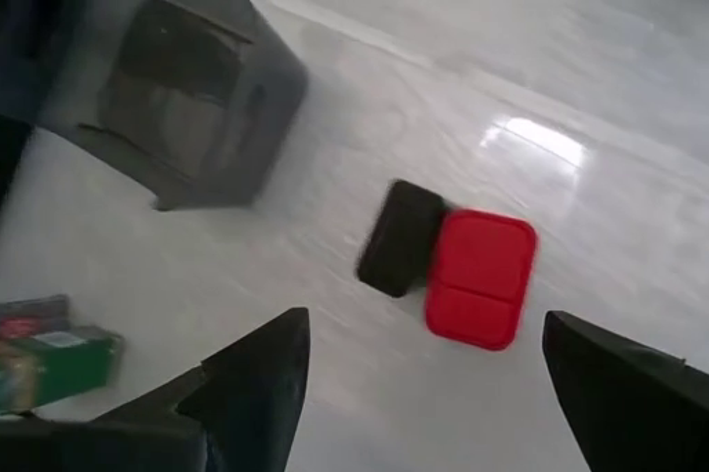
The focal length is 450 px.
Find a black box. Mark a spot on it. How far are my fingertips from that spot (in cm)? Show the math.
Where the fingertips would meet: at (433, 327), depth ~ 10.9 cm
Black box: at (400, 238), depth ~ 23.2 cm
Forward = object depth - fingertip depth = 23.2 - 10.9 = 12.3 cm
Right of the fingertips ~ -0.5 cm
Down from the fingertips ~ -2.5 cm
Total distance = sqrt(forward**2 + right**2 + down**2) = sqrt(12.3**2 + (-0.5)**2 + (-2.5)**2) = 12.6 cm
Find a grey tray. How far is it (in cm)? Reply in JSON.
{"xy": [177, 95], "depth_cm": 36.3}
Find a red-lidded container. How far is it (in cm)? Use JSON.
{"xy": [483, 278], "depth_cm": 22.1}
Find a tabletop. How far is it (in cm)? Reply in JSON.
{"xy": [535, 138], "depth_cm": 29.4}
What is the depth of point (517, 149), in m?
0.30
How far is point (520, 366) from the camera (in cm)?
29.7
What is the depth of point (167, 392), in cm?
6.5
